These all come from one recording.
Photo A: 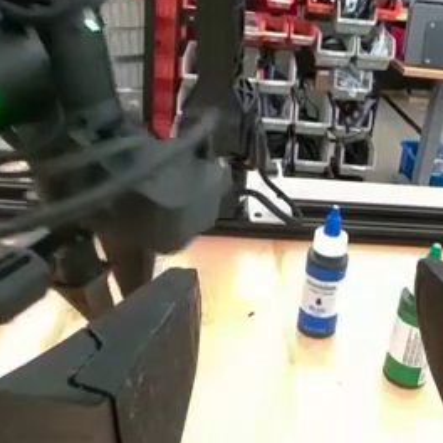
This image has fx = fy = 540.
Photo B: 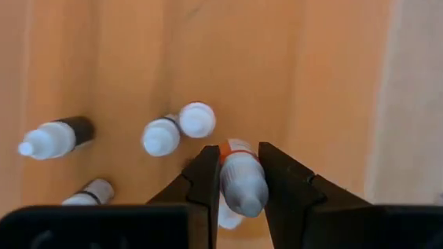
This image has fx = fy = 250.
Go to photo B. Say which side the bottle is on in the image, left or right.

left

